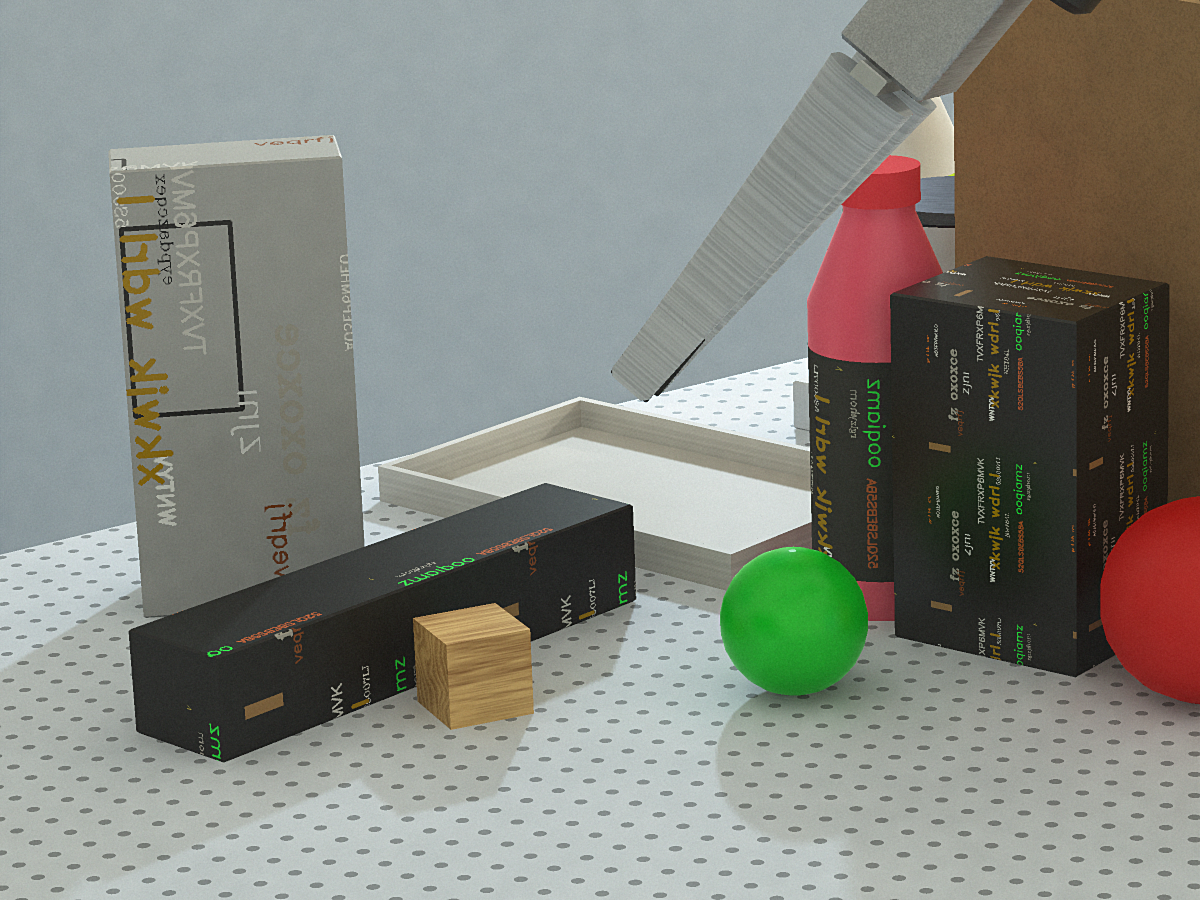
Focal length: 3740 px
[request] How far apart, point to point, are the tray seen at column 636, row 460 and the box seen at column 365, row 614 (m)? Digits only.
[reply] 0.28
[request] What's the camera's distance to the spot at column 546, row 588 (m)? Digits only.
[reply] 1.35
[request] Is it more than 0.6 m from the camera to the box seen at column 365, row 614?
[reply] yes
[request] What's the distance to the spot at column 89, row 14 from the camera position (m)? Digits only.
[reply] 3.71
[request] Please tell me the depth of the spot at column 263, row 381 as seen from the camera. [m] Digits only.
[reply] 1.37
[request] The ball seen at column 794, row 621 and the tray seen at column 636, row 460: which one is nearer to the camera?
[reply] ball
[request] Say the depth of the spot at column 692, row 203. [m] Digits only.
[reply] 3.80
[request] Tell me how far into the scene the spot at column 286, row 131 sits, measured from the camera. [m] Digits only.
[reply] 3.75
